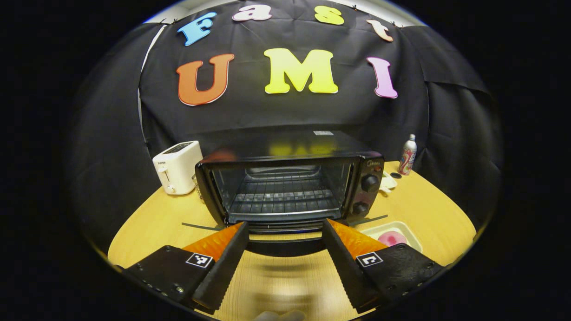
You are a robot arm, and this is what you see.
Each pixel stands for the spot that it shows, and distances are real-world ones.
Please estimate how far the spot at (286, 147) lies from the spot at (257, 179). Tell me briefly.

It comes to 182mm.

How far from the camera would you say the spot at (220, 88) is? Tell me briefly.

Approximately 514mm.

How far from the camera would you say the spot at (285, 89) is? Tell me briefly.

It's roughly 557mm from the lens.

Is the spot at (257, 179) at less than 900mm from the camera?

Yes

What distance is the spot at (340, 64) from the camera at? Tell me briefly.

527mm or so.

